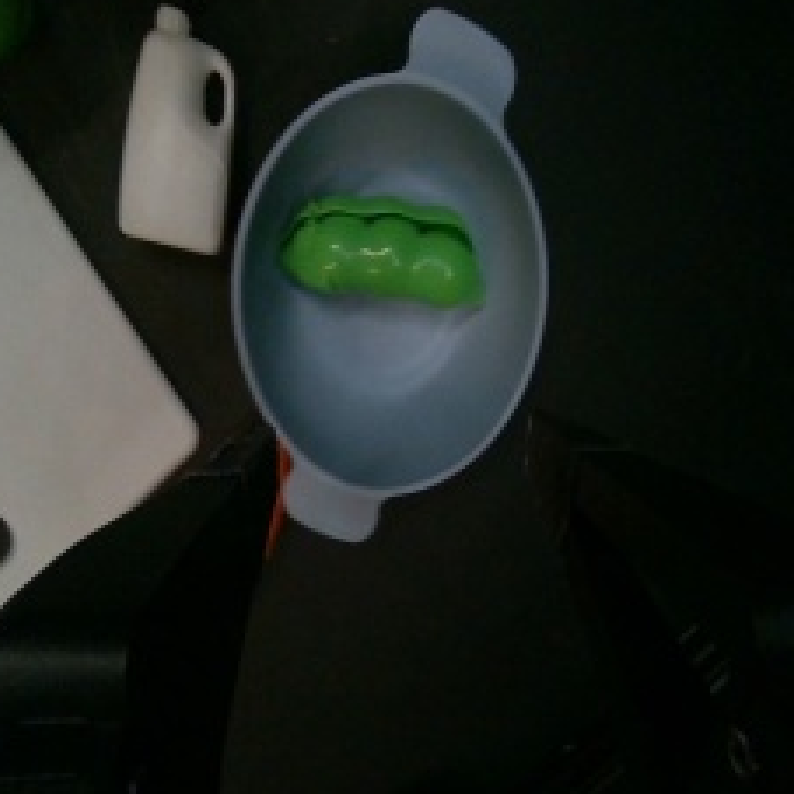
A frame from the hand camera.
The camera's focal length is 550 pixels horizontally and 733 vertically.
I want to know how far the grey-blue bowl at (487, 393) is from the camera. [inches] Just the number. 9.8
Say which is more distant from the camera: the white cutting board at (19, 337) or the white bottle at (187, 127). white cutting board
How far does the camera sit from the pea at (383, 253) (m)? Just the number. 0.229
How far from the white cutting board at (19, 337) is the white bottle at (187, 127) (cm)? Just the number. 11.3
